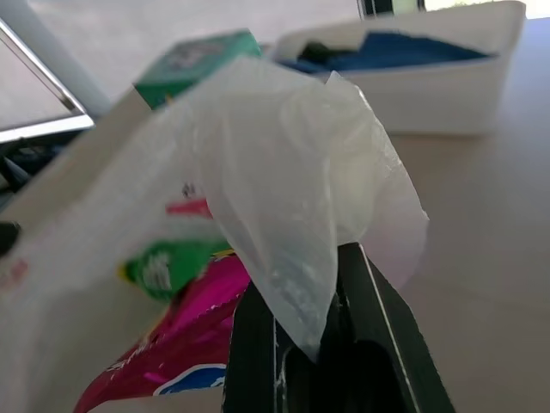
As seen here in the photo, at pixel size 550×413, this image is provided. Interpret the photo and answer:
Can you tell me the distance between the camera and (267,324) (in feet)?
0.193

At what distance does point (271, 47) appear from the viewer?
0.429 meters

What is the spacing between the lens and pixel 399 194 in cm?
10.0

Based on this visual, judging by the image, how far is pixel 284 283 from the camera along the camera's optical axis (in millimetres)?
62

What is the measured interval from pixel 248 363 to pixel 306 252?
22 millimetres

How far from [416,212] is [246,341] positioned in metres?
0.072

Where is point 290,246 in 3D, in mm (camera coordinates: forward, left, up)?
(65, -4, -8)

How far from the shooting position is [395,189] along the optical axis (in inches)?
3.91

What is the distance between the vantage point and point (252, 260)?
65mm

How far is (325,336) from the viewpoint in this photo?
60mm

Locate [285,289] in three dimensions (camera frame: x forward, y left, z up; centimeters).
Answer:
(6.2, -0.3, -1.5)

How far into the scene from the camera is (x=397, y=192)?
0.327 ft

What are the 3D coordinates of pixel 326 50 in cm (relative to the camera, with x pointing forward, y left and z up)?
(39.3, -6.6, 18.2)

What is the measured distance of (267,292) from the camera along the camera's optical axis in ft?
0.206
